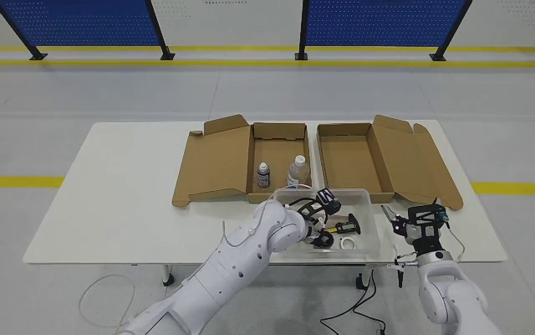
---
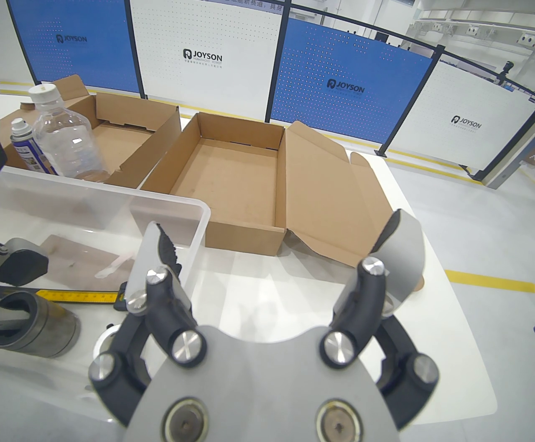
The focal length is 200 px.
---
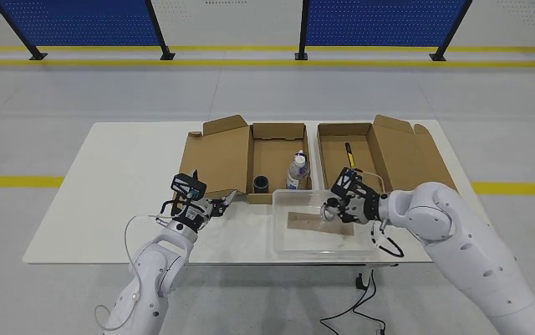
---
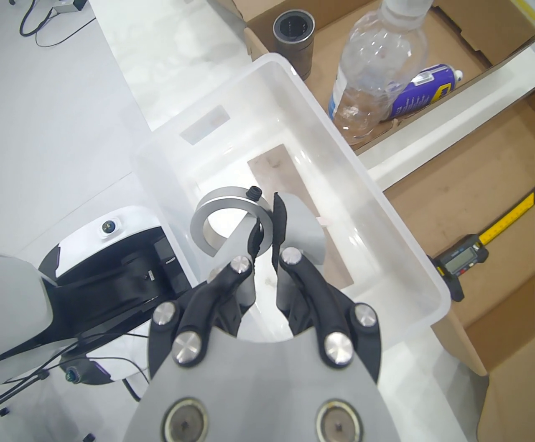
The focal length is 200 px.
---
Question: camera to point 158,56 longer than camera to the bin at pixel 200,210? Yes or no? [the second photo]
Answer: Yes

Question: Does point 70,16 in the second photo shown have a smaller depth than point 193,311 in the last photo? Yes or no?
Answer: No

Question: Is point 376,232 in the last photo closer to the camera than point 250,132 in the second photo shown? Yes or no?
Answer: Yes

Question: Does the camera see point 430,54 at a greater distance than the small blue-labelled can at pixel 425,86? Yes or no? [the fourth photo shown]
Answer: Yes

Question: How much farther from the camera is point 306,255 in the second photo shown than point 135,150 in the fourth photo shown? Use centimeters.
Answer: 11.8cm

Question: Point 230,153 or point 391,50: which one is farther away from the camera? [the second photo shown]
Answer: Point 391,50

